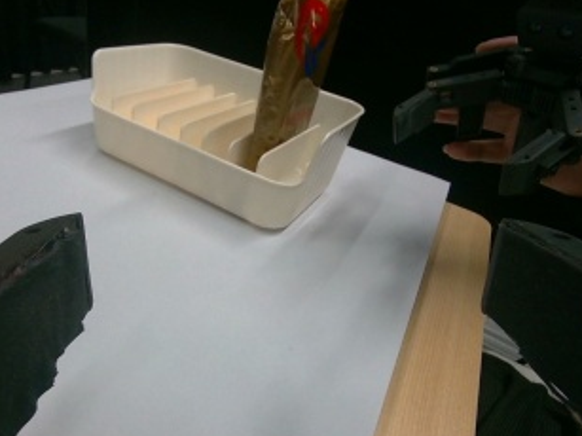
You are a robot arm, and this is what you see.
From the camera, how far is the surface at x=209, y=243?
Along the camera's viewing axis, the surface at x=209, y=243 is 313 mm out.
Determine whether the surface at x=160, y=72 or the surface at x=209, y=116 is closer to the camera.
Out of the surface at x=160, y=72 and the surface at x=209, y=116, closest to the camera is the surface at x=209, y=116.
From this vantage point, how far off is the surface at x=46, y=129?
By my estimate, the surface at x=46, y=129 is 405 mm from the camera.
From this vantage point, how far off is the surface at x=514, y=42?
The range from the camera to the surface at x=514, y=42 is 323 mm.
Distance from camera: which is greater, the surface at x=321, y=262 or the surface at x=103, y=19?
Ranking the surface at x=321, y=262 and the surface at x=103, y=19 by depth, the farther comes out as the surface at x=103, y=19.
